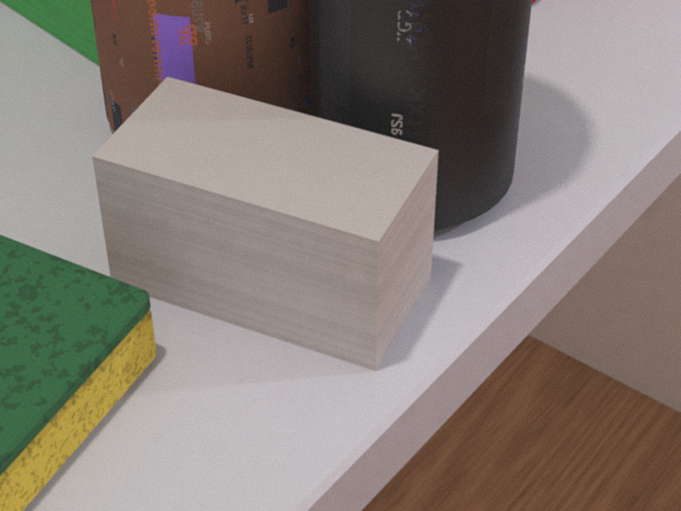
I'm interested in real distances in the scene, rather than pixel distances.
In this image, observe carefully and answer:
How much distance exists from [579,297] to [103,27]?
1100 millimetres

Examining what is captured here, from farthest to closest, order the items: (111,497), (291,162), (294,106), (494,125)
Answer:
1. (294,106)
2. (494,125)
3. (291,162)
4. (111,497)

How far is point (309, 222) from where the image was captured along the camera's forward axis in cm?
38.6

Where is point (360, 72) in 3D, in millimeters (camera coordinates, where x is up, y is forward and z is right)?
(55, 417, 6)

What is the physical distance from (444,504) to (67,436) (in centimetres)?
105.9

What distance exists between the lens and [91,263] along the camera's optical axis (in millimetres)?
448

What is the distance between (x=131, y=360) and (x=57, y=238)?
74 millimetres

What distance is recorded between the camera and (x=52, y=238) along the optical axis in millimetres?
457

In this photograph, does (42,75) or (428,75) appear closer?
(428,75)

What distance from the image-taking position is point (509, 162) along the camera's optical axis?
1.498 ft

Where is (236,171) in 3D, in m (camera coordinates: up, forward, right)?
(0.024, 0.402, -0.030)

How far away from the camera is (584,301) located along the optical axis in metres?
1.498

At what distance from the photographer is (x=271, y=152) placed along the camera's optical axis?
40.8 centimetres

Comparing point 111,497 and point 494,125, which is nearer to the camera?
point 111,497

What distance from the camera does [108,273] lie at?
17.52 inches

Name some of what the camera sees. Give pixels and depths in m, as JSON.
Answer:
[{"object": "block", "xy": [269, 218], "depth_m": 0.392}]

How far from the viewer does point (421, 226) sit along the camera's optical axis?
0.415 meters

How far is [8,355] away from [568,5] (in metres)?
0.287
